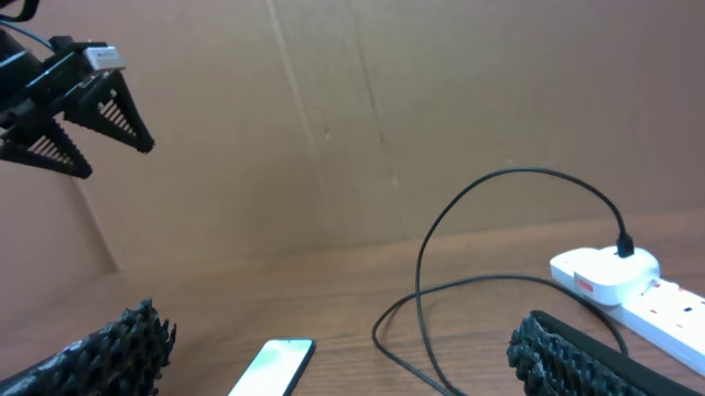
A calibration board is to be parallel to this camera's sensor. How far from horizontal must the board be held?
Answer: about 73 deg
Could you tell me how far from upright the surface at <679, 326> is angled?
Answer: about 85 deg
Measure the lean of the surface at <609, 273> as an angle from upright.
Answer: about 76 deg
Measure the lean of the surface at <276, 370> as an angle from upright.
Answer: about 90 deg
